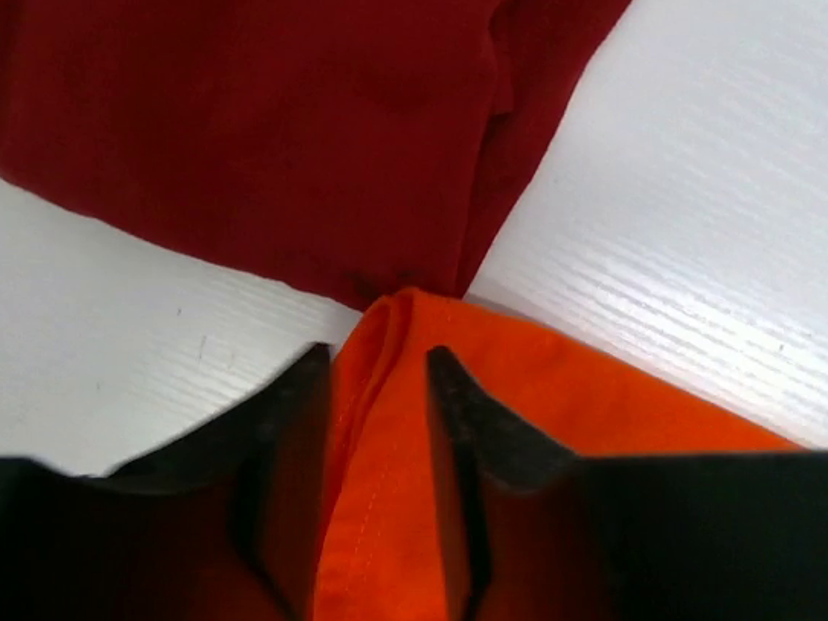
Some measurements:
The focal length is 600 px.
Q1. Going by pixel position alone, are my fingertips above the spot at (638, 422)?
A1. yes

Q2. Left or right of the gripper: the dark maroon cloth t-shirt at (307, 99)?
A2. left

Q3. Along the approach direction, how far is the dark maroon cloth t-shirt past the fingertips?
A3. 6.5 centimetres

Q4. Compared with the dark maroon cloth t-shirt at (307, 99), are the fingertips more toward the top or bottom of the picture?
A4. bottom

